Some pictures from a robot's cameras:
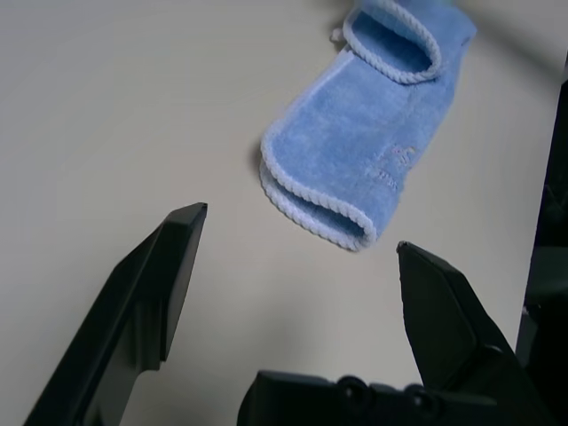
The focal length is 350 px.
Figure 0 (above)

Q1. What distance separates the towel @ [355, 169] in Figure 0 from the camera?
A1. About 0.235 metres

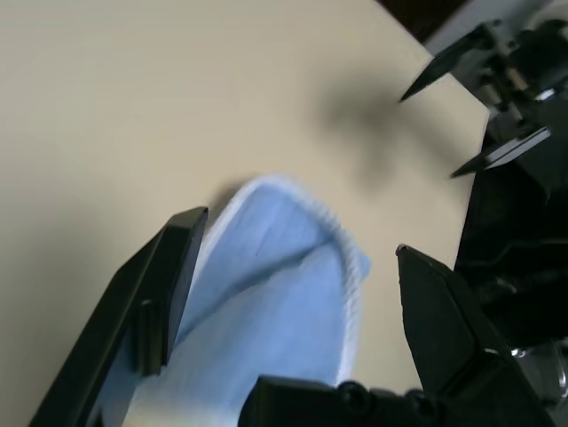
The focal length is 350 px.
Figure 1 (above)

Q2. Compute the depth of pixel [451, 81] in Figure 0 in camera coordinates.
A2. About 0.308 metres

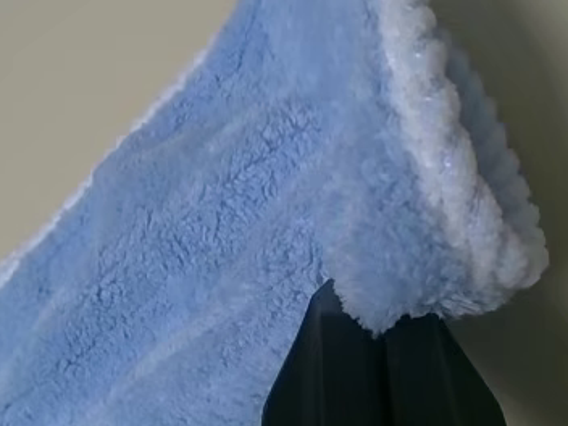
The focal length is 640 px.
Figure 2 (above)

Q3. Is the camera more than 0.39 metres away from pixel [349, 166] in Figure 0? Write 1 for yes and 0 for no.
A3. 0

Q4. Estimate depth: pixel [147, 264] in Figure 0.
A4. About 0.084 metres

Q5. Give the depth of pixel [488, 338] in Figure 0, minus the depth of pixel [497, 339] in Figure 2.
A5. -0.070 metres

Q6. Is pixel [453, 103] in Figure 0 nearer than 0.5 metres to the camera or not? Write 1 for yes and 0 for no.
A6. 1

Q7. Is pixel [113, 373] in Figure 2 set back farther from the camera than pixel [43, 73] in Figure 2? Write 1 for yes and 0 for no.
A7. 0

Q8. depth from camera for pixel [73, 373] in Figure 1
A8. About 0.061 metres

